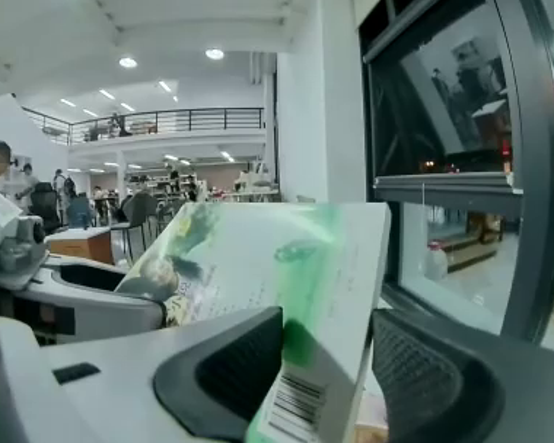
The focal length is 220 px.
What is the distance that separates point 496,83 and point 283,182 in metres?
2.761

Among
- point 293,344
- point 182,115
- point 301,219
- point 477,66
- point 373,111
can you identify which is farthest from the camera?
point 182,115

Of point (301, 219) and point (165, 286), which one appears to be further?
point (165, 286)

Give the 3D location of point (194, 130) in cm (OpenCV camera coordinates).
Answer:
(-276.5, -289.0, 681.4)

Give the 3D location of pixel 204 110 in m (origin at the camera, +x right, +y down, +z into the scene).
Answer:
(-2.420, -3.485, 6.559)

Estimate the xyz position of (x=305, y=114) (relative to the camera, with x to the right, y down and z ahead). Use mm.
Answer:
(190, -799, 1514)

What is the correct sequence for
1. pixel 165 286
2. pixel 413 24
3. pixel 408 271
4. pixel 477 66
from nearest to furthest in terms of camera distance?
pixel 165 286, pixel 477 66, pixel 413 24, pixel 408 271

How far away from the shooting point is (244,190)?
2.273m

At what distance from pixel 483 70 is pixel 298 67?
1.602 metres

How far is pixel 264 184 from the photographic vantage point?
2.507 meters

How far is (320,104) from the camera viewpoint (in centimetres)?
115.4

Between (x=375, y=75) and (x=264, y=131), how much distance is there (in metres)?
6.343

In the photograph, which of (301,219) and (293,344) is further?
(301,219)

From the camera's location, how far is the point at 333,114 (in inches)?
42.70

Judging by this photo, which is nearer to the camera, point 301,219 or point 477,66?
point 301,219

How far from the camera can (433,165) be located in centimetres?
71.6

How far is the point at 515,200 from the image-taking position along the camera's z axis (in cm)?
36.4

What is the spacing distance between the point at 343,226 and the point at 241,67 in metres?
7.223

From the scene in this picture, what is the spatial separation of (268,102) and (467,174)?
660.9 centimetres

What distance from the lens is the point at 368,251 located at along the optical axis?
100mm

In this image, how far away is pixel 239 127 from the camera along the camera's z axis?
689.5 cm

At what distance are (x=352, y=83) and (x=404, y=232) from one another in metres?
0.956

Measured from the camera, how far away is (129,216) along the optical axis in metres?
2.529
